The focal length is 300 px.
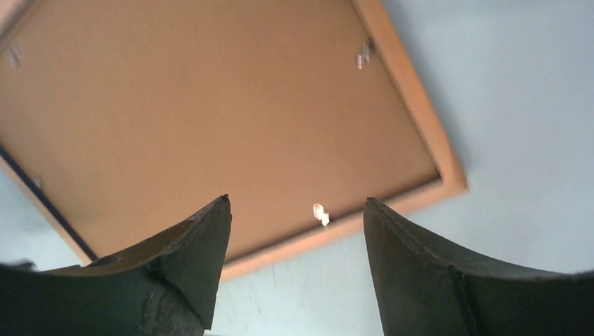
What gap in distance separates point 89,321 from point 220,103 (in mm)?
234

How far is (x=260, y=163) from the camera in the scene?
0.281 metres

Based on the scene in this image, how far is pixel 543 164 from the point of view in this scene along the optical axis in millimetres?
229

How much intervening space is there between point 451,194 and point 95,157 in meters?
0.358

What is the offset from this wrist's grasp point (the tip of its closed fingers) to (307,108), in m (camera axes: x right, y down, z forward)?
(0.009, -0.067, 0.105)

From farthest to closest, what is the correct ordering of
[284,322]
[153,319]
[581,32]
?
1. [284,322]
2. [581,32]
3. [153,319]

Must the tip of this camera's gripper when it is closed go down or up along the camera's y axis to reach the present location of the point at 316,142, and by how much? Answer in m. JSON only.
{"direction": "up", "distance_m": 0.039}

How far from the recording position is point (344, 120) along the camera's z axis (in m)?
0.251

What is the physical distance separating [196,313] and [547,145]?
10.25 inches

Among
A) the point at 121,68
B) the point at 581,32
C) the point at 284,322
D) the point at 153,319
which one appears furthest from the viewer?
the point at 284,322

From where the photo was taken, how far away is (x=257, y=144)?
276 mm

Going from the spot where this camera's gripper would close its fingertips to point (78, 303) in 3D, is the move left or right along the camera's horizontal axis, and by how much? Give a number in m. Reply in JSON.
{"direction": "left", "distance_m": 0.035}

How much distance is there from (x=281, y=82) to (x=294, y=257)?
17.9 cm

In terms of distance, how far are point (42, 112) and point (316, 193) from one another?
0.310m

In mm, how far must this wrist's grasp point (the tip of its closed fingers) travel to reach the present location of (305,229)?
153

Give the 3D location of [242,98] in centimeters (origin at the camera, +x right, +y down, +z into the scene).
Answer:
(-5.0, -6.1, 26.3)

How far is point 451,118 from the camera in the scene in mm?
232

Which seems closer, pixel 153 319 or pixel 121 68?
pixel 153 319

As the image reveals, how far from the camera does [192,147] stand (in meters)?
0.291

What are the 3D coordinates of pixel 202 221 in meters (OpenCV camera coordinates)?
(-0.034, 0.019, 0.107)

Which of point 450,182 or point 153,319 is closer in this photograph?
point 153,319

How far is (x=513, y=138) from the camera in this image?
0.745ft

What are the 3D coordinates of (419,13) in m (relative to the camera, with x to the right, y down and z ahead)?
(0.084, -0.109, 0.211)

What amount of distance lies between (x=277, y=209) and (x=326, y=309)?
135mm

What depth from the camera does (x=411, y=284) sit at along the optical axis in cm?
8.6

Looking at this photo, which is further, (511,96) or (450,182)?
(450,182)

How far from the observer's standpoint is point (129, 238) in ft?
1.198
